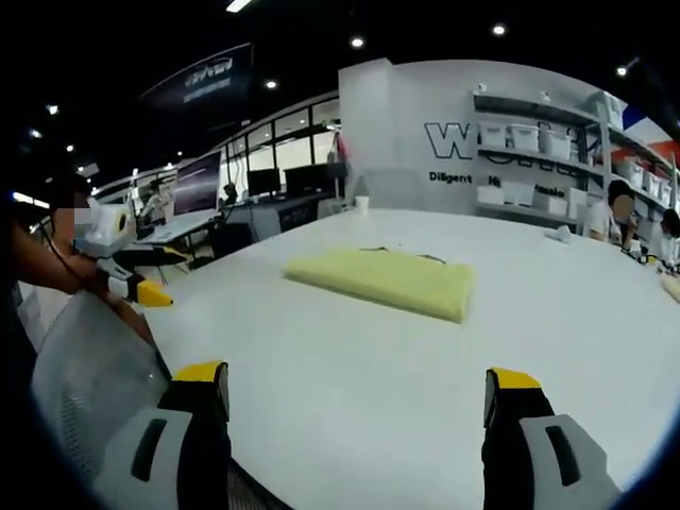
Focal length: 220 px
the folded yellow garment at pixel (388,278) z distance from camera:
0.414 metres
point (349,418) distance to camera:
0.175 metres
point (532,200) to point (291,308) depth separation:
1.341 metres
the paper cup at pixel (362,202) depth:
1.104 metres
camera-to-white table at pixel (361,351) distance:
0.261 metres
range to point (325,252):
0.592 metres
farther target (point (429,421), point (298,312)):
point (298,312)
